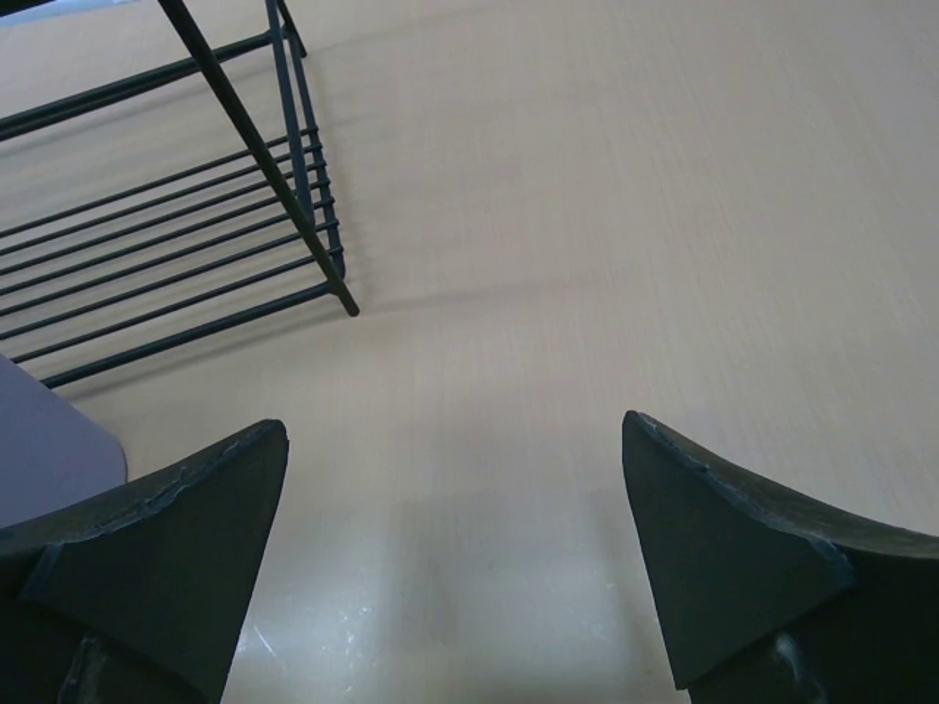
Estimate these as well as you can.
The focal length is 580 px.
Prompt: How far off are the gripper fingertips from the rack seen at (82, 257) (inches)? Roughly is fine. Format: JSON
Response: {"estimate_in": 10}

